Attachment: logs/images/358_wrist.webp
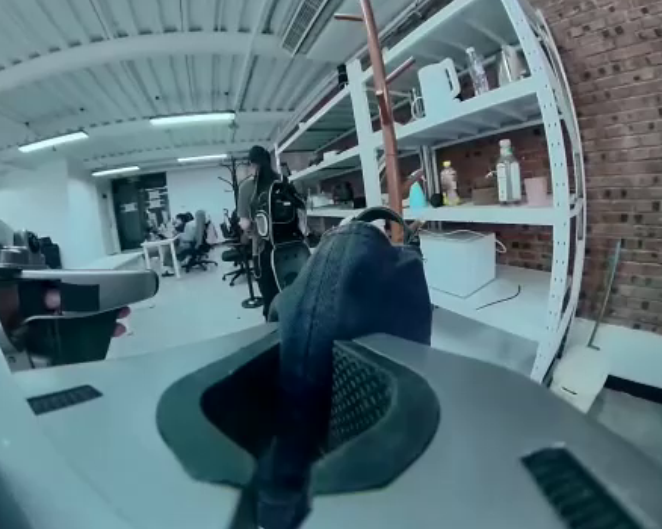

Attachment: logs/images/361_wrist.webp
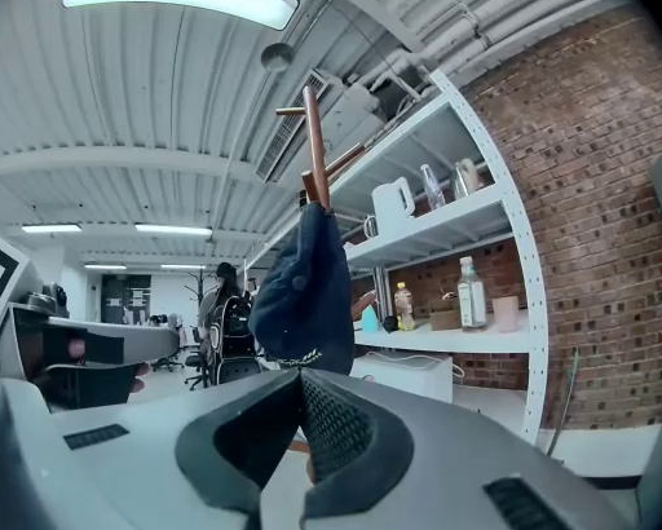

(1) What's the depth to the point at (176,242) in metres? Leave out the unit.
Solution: 3.59
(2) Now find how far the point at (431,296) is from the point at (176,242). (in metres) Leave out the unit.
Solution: 4.83
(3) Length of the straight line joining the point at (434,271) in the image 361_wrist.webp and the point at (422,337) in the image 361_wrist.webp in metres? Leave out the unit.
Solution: 0.75
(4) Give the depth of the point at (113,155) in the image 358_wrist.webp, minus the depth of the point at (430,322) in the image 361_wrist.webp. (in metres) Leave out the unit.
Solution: 2.45
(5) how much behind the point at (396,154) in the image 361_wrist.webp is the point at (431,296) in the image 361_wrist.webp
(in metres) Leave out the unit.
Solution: 0.39
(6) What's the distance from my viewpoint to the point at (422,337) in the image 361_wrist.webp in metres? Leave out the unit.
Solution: 0.65
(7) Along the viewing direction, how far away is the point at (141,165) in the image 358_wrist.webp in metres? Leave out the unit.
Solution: 3.78
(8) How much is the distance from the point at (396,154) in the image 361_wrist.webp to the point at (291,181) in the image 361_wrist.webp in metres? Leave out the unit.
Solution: 1.47
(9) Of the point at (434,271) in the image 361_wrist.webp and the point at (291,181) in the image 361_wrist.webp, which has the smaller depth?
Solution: point at (434,271) in the image 361_wrist.webp
